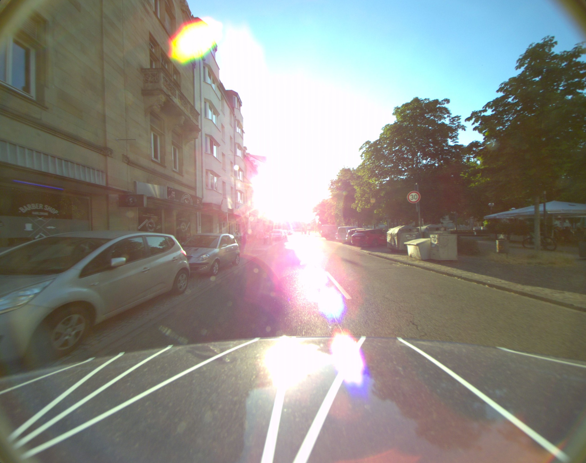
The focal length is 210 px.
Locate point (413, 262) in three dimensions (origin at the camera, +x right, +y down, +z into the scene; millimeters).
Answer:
(5541, 1333, 9520)

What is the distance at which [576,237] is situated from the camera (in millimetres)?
13973

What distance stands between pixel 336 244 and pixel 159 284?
64.9ft

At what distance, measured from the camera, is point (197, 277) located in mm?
6846

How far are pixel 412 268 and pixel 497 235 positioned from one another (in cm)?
1665

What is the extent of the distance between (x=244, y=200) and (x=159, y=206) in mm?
17468

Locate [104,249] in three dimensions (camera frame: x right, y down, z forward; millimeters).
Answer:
(-3178, 269, 3451)

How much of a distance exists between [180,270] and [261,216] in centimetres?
3510

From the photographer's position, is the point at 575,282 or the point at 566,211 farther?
the point at 566,211

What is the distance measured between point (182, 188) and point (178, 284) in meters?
9.78

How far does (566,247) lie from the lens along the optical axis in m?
13.1

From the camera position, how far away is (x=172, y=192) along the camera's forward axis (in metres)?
10.2

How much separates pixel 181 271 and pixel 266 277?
3.09 meters

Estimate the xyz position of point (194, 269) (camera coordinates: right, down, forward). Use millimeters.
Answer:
(-3194, 1145, 6627)

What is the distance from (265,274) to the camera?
26.6 ft

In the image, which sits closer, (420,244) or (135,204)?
(135,204)

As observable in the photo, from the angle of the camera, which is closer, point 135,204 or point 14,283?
point 14,283

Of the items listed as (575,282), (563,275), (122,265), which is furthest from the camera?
(563,275)

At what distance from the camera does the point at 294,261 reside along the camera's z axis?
35.8 ft

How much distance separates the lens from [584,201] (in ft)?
70.8

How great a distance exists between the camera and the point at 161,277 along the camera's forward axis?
4.51m

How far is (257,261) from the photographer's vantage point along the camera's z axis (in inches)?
477

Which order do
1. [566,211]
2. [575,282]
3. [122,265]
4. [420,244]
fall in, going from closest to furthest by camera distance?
[122,265]
[575,282]
[420,244]
[566,211]
